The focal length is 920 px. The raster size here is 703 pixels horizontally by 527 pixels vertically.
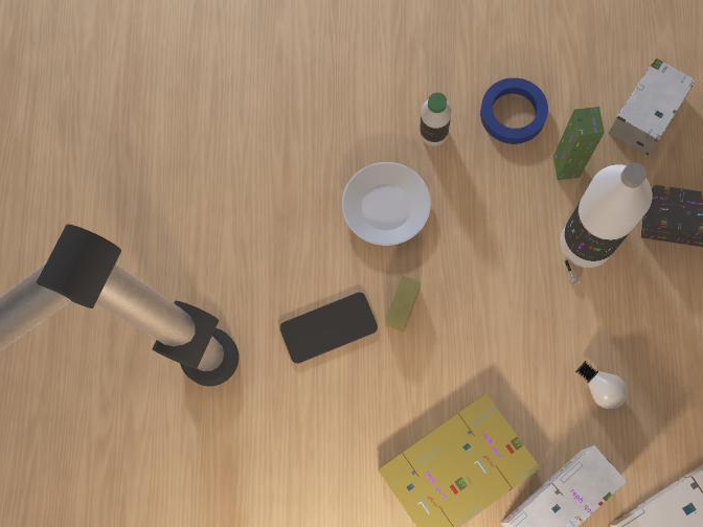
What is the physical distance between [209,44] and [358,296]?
53.6 cm

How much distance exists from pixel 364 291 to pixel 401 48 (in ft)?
1.465

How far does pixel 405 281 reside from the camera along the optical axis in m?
1.469

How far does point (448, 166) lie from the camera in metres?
1.564

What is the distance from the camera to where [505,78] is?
1.578 metres

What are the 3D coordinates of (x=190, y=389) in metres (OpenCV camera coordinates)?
(-0.256, 0.201, 1.478)

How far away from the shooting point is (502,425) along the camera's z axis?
1.409 metres

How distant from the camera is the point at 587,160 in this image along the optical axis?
1474 mm

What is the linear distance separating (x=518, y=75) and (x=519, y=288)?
383mm

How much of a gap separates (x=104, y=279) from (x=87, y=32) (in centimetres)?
76.4

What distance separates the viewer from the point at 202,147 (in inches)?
62.65

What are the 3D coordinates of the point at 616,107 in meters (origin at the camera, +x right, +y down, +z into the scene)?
(0.457, -0.269, 1.582)

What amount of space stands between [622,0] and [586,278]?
522mm

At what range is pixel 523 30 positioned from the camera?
1629mm

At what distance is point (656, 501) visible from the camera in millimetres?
1352

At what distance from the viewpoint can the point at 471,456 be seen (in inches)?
55.03

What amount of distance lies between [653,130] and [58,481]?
43.43 inches

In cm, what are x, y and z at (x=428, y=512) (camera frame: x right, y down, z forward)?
(11.5, 37.3, 137.8)
